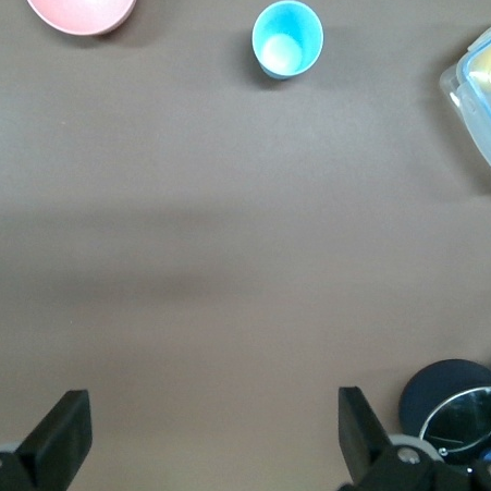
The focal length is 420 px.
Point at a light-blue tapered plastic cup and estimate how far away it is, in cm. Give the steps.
Position in the image: (289, 34)
Opposite edges: (271, 5), (304, 71)
Apparent size = sqrt((304 - 271)^2 + (71 - 5)^2) = 74 px
Physical size ≈ 8.5 cm
Distance = focal length * physical size / apparent size = 420 * 8.5 / 74 = 48.2 cm
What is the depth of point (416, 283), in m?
0.592
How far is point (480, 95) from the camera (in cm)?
48.4
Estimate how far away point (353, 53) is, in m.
0.535
